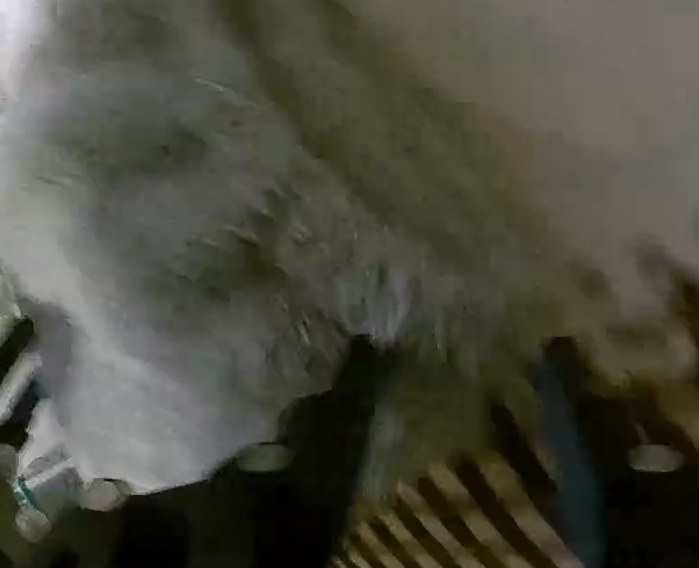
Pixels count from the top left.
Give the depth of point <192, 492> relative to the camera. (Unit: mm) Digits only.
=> 80
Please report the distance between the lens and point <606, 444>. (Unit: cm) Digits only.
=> 7.9
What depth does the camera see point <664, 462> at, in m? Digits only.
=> 0.072
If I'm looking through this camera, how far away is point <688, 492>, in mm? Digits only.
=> 64
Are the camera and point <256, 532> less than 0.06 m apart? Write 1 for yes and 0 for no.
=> 0
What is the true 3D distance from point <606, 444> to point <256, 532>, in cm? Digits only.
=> 5.4
